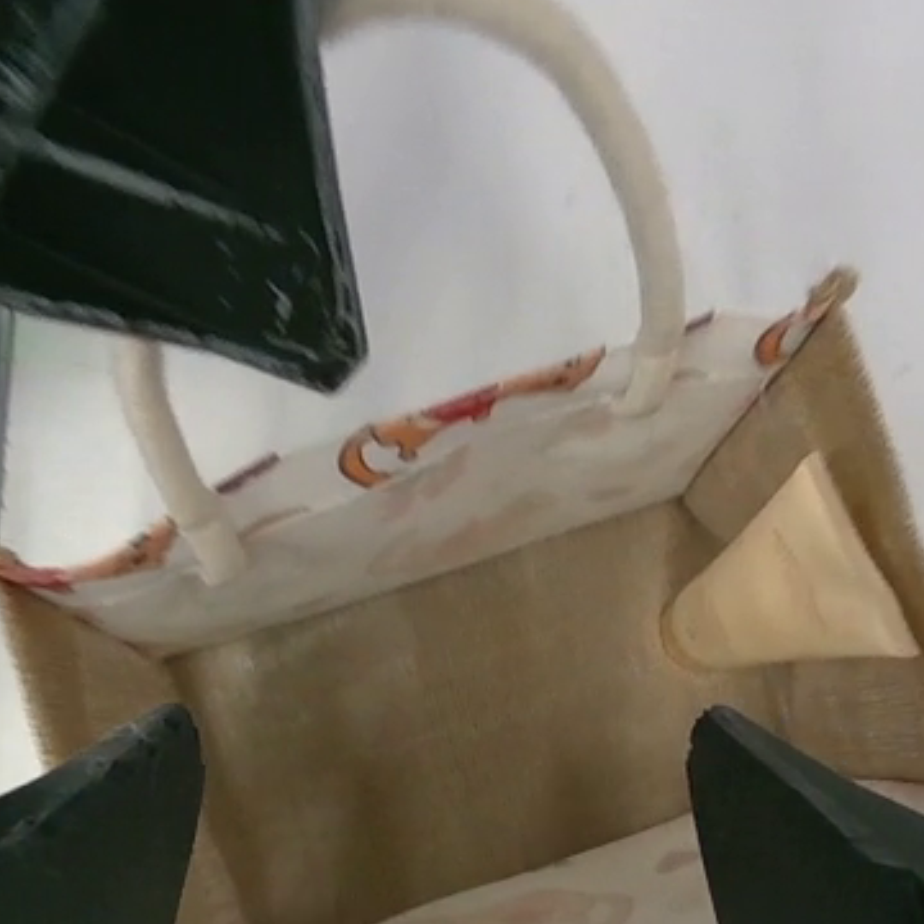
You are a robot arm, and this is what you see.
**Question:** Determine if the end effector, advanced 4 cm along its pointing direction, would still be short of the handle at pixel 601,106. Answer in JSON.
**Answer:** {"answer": true}

